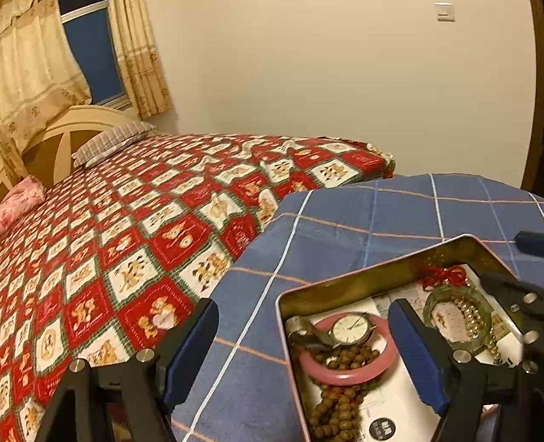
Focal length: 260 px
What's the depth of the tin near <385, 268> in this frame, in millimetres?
210 millimetres

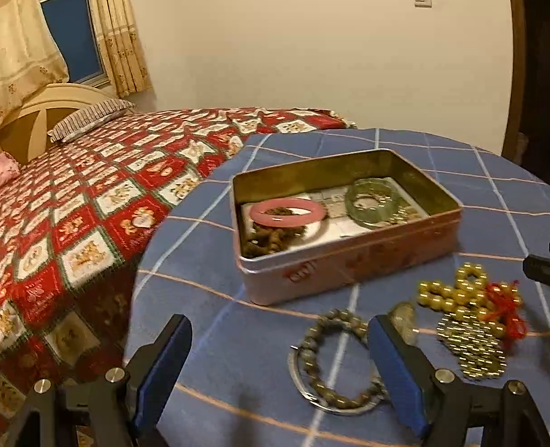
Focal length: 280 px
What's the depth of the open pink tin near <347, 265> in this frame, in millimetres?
207 millimetres

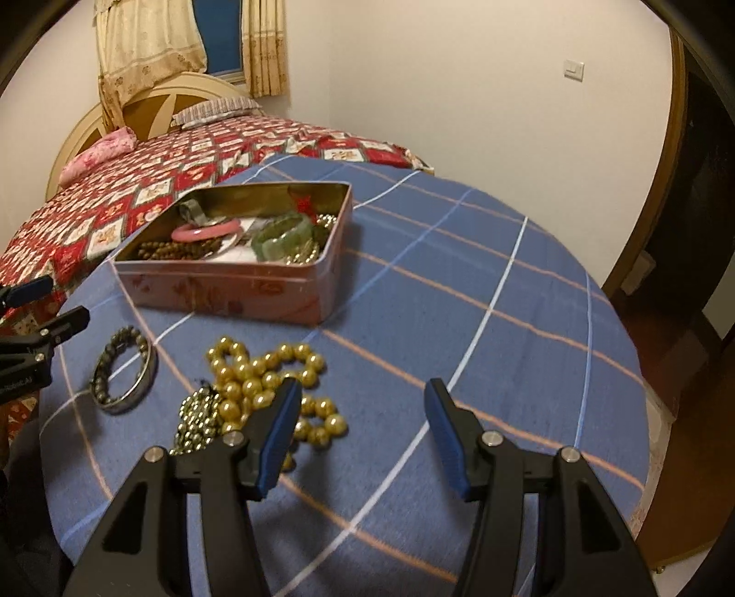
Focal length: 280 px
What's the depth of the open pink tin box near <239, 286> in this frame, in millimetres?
174 millimetres

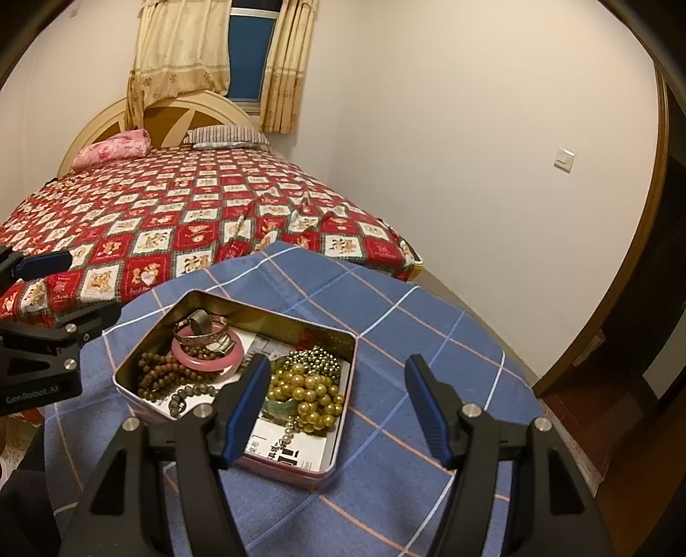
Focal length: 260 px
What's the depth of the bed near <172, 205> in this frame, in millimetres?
561 millimetres

